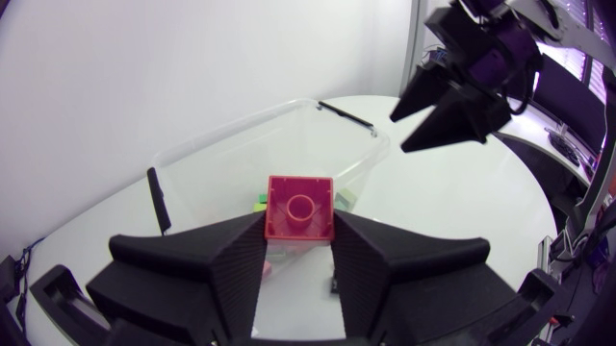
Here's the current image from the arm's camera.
The red brick at pixel (299, 208) is how far from the surface at (324, 116)? A rough figure will do. -> Just about 27 centimeters.
Which is nearer to us in this shot, the red brick at pixel (299, 208) or the surface at (361, 72)? -> That would be the red brick at pixel (299, 208).
Tell me the distance from the viewpoint to the surface at (145, 135). A rough figure will do. -> Depth: 45 centimeters.
Who is nearer to the camera, the surface at (324, 116) or the surface at (289, 335)? -> Pretty sure it's the surface at (289, 335).
How far does the camera sit from the surface at (133, 208)? A rough figure will do. -> It's roughly 39 centimeters from the lens.
I'm checking: the surface at (282, 46) further than 40 centimeters from the camera? Write 1 for yes and 0 for no. -> 1
Give the depth of the surface at (192, 110) relative to the camera. A rough figure will do. -> Depth: 52 centimeters.
how far apart the surface at (192, 110) and the surface at (133, 208)
A rough figure will do. -> I'd say 29 centimeters.
